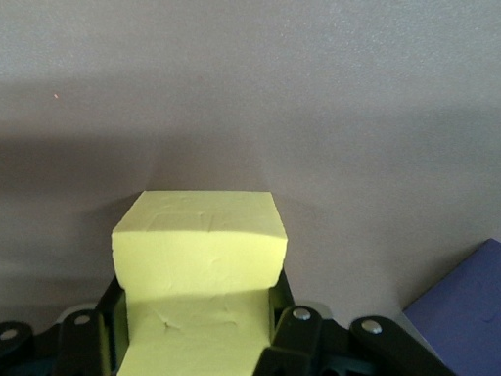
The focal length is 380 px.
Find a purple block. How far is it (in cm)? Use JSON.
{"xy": [477, 316], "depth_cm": 16.4}
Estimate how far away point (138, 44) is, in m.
0.179
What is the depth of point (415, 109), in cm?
18.2
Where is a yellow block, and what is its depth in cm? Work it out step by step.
Pixel: (199, 256)
Opposite edges: (121, 283), (273, 283)
Size in the image = 273 − 121 = 152 px
Actual size ≈ 5.3 cm
Distance = focal length × actual size / size in the image = 380 × 5.3 / 152 = 13.2 cm
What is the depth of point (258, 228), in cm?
13.1
